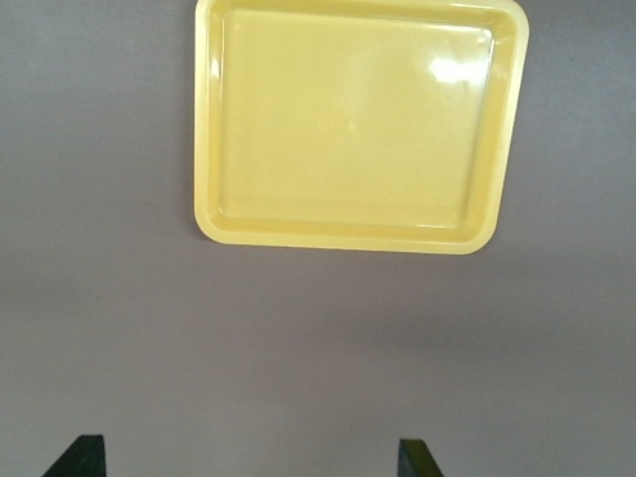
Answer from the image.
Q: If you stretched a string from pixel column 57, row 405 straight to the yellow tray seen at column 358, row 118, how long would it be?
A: 0.507 m.
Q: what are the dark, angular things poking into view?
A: They look like the tips of the gripper's fingers.
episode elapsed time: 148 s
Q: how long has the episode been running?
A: It has been running for 148 s.
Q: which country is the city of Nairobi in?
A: Kenya
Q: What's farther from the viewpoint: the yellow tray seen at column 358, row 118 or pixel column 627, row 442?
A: Pixel column 627, row 442.
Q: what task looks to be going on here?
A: Unclear, nothing is being held
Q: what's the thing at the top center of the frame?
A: It's a shallow yellow tray with rounded corners.
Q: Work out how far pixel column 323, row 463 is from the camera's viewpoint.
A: 0.651 m.
